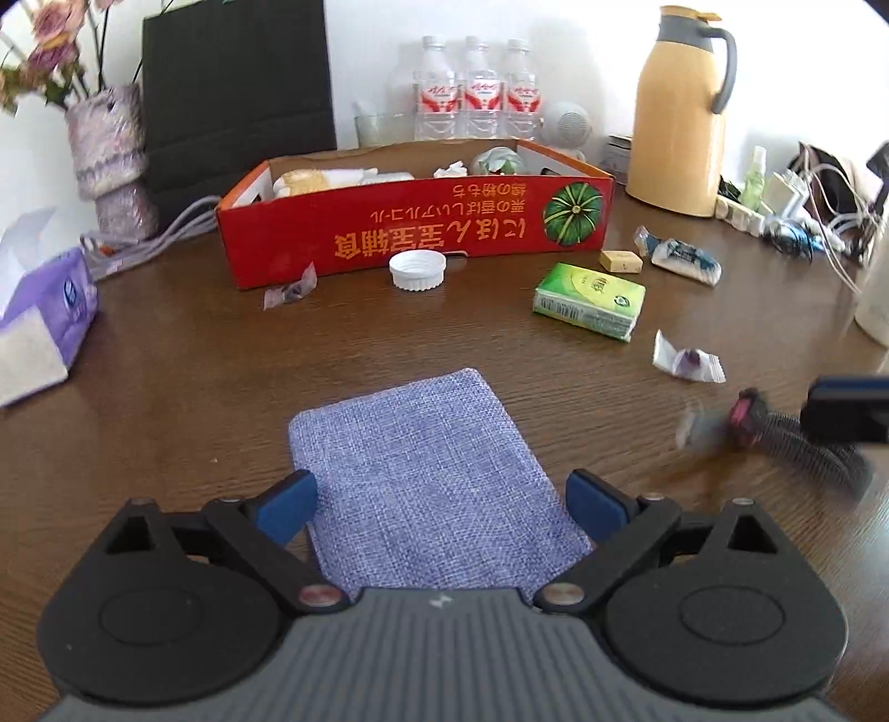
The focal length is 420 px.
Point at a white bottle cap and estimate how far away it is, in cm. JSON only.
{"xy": [418, 270], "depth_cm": 28.0}
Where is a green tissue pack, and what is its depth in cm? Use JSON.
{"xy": [589, 299], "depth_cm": 24.1}
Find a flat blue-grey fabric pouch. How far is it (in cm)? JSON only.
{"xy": [421, 478], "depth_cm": 16.0}
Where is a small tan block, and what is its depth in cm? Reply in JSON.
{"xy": [620, 261], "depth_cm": 31.0}
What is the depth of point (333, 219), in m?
0.281
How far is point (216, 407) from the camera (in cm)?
19.9
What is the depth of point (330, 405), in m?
0.194
